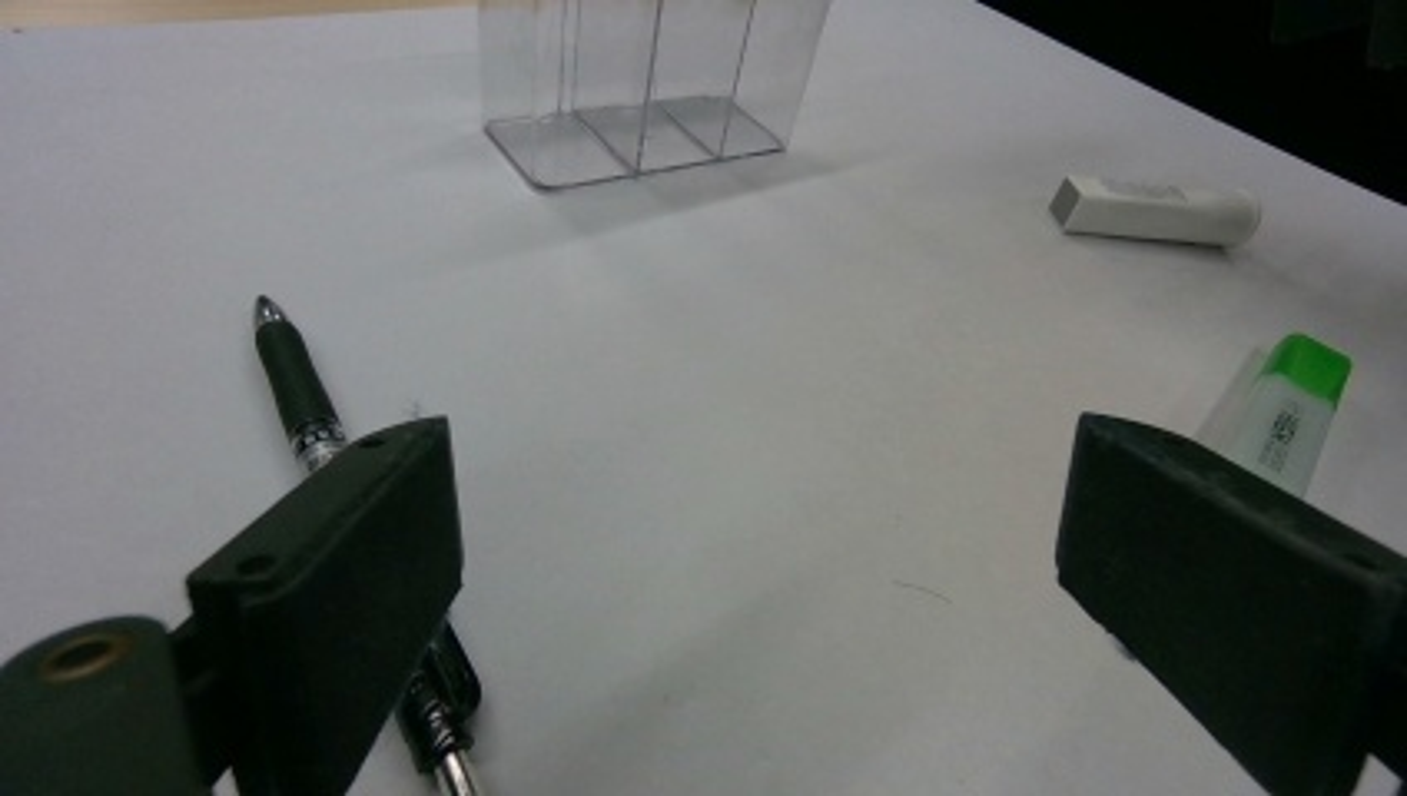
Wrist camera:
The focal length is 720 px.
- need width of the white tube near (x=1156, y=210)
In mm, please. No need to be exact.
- Around 23 mm.
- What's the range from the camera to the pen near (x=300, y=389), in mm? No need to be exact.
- Around 178 mm.
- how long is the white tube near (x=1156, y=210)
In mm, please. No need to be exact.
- Around 94 mm.
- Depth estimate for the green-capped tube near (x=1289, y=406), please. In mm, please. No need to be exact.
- Around 240 mm.
